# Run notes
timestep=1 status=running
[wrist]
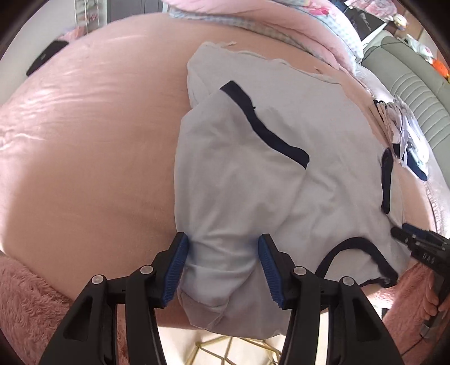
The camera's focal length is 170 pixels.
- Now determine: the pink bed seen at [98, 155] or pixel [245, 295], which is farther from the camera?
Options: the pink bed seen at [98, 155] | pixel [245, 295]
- the pink bed seen at [98, 155]
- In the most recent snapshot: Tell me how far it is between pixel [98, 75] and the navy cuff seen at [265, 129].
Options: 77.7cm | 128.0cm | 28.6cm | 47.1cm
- 28.6cm
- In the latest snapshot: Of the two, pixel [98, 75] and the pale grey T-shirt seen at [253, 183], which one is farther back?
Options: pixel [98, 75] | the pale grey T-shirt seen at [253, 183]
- pixel [98, 75]
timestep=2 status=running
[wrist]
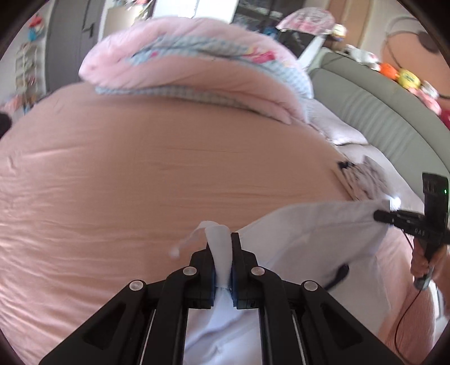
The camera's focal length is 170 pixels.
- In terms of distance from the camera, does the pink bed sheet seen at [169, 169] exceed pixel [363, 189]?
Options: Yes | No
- No
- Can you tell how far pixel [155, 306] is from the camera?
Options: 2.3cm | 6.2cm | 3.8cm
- 6.2cm
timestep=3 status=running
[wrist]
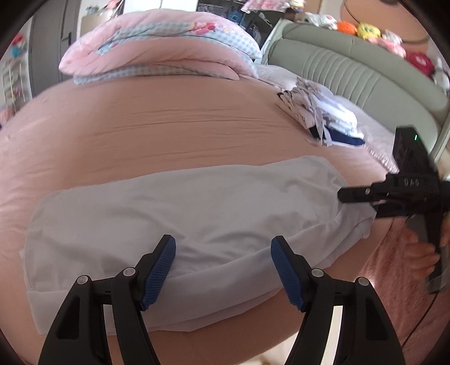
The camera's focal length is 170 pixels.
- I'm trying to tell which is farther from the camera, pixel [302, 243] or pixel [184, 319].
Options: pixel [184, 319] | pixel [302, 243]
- pixel [302, 243]
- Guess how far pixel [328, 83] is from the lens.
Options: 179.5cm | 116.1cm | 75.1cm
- 75.1cm
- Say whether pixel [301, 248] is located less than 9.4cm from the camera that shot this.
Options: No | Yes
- No
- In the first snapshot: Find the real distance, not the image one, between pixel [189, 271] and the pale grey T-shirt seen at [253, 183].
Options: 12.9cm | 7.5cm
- 7.5cm
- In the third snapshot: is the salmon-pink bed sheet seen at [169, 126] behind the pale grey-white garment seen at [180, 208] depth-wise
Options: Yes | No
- Yes
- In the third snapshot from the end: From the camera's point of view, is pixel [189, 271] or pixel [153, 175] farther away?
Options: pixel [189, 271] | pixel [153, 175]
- pixel [153, 175]
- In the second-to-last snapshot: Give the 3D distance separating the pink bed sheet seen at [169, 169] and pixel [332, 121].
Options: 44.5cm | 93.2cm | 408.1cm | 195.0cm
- 93.2cm
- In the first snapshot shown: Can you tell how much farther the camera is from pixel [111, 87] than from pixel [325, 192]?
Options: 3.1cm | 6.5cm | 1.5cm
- 3.1cm
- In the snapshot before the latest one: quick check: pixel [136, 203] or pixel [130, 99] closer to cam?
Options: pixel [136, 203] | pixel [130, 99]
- pixel [136, 203]
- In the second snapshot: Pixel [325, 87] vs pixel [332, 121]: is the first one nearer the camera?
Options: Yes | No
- No
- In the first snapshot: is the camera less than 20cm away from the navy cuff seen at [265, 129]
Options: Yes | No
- Yes
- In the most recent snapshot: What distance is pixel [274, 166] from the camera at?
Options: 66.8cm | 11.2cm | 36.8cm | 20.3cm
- 20.3cm
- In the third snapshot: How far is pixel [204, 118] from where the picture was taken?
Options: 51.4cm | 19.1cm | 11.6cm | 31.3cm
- 31.3cm
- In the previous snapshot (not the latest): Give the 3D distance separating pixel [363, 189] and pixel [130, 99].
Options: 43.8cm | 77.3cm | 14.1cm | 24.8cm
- 77.3cm
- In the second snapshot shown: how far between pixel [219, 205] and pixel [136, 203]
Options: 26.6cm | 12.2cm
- 12.2cm
